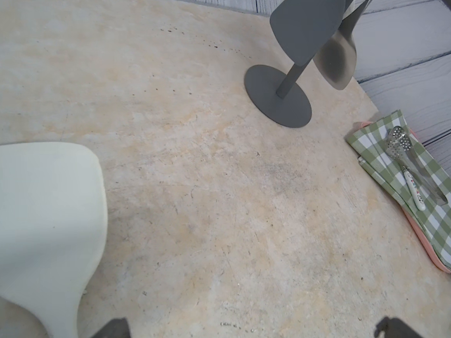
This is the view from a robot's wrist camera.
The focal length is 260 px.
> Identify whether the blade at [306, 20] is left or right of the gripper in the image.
I'm going with right.
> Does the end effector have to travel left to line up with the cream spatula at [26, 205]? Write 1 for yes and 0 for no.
1
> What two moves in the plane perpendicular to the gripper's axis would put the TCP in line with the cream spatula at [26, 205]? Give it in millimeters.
Go 176 mm left and 23 mm down.
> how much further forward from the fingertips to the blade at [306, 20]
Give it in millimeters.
The blade at [306, 20]: 320 mm.
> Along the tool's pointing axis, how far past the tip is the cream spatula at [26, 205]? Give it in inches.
That'd be 4.5 in.
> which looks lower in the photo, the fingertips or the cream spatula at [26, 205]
In the photo, the fingertips appear lower than the cream spatula at [26, 205].
